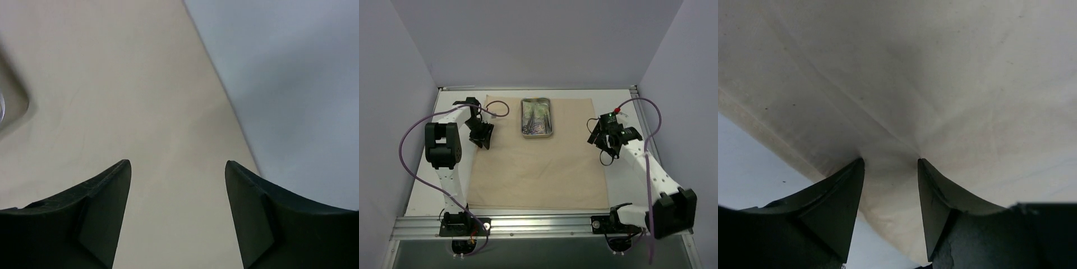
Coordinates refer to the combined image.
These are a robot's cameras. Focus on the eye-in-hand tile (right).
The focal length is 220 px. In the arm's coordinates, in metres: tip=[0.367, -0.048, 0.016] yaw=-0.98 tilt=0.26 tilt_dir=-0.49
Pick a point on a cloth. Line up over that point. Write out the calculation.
Cloth: at (942, 67)
Spot straight below the gripper: (888, 160)
Gap right in the image ≈ 0.029 m
Gap up in the image ≈ 0.065 m
Image right, in the arm's axes = (cos(yaw), sin(yaw)) = (cos(-0.98), sin(-0.98)) = (0.557, -0.830)
Image up, in the arm's axes = (-sin(yaw), cos(yaw)) = (0.830, 0.557)
Move = gap right · image right + gap up · image up = 0.029 · (0.557, -0.830) + 0.065 · (0.830, 0.557) = (0.070, 0.012) m
Target = tip + move = (0.367, -0.048) + (0.070, 0.012) = (0.437, -0.036) m
Distance to move = √(0.070² + 0.012²) = 0.071 m
Lined up to begin with (within 0.02 m)? 0.071 ≥ 0.02, so no
